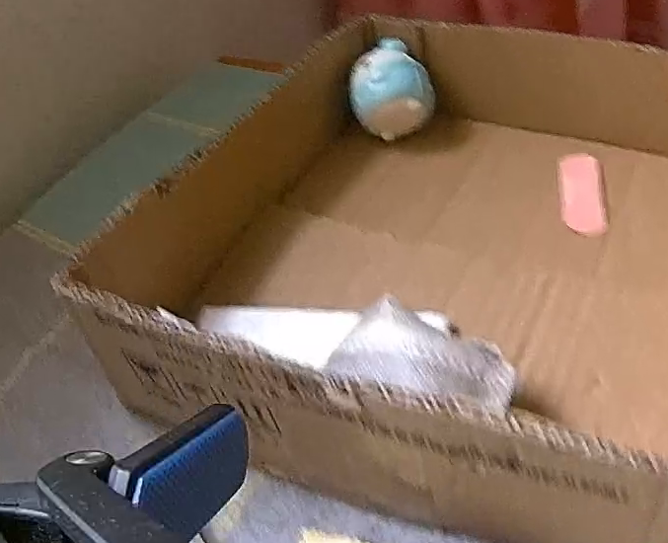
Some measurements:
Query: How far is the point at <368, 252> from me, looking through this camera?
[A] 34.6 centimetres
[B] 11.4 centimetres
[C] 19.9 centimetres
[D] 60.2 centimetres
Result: A
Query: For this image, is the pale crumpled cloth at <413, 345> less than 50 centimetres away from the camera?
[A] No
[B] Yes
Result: B
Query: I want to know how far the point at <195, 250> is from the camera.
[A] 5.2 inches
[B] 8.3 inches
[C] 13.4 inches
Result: C
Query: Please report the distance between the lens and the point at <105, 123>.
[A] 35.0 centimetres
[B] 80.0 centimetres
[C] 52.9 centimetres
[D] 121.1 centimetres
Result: C
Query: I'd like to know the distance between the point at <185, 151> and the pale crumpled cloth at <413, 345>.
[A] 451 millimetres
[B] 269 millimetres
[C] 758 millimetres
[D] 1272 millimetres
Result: B
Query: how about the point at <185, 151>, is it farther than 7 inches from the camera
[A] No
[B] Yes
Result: B
